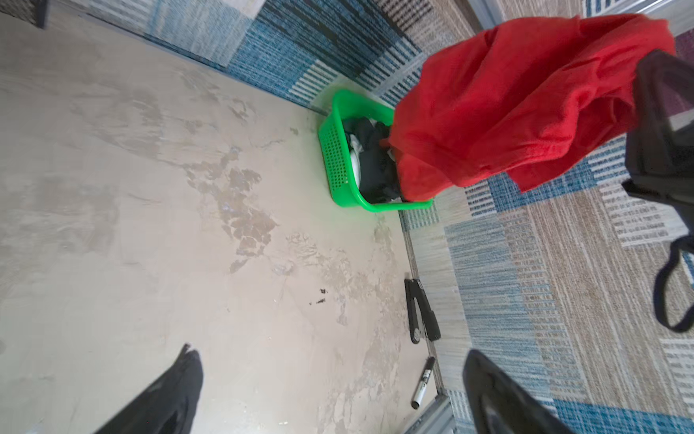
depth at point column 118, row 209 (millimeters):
315
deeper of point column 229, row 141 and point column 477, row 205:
point column 477, row 205
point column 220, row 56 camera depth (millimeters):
477
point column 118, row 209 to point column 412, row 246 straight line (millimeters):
699
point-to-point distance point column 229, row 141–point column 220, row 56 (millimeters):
163
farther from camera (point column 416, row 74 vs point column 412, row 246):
point column 412, row 246
